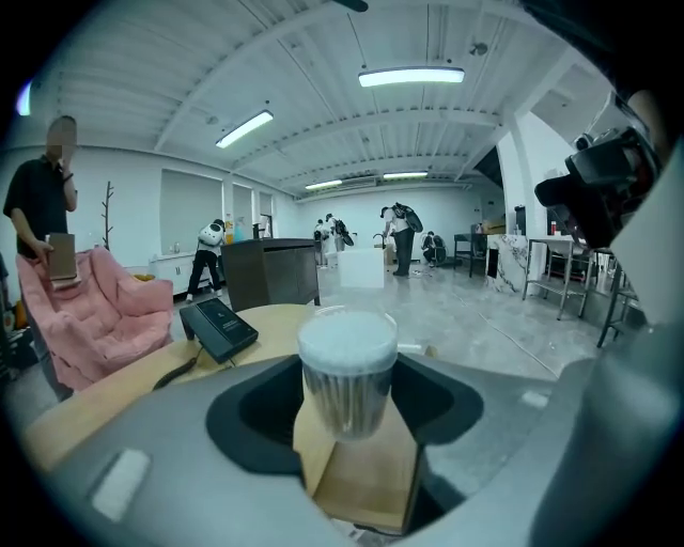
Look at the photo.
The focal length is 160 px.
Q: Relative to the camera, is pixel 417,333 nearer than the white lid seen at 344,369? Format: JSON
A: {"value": false}
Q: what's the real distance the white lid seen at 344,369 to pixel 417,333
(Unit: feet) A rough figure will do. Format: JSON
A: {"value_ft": 4}
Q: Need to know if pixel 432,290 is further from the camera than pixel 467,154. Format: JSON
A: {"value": false}
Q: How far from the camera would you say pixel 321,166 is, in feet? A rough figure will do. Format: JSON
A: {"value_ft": 13}
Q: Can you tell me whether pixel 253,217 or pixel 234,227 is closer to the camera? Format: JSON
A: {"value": "pixel 234,227"}
